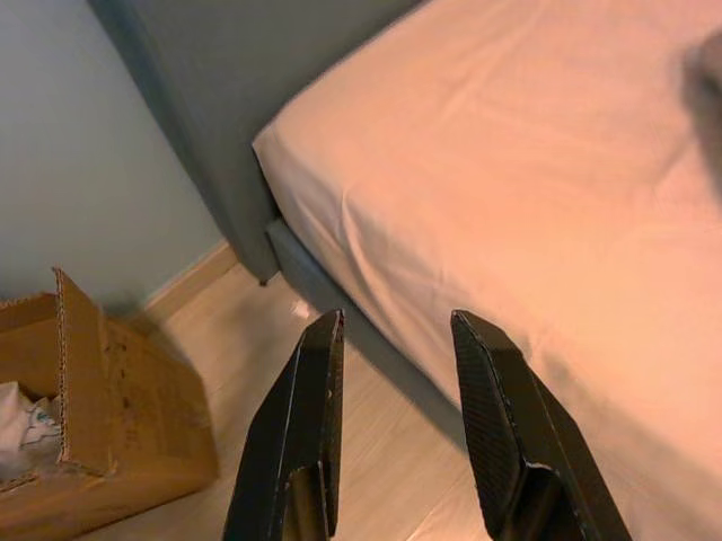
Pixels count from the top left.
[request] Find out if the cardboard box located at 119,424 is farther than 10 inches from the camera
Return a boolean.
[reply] True
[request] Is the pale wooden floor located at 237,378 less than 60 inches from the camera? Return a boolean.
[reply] True
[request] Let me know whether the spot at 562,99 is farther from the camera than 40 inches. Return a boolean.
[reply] False
